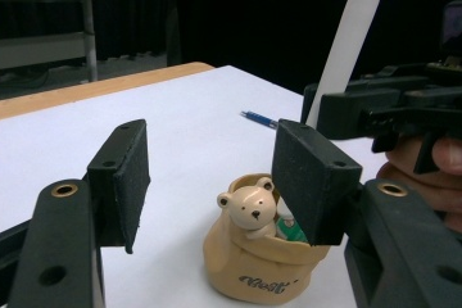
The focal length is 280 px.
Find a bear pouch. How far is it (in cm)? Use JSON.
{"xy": [259, 268], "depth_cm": 18.6}
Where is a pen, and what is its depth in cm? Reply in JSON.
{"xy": [252, 116], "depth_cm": 46.3}
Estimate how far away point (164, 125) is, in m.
0.417
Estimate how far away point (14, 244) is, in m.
0.071
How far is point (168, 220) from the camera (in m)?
0.272
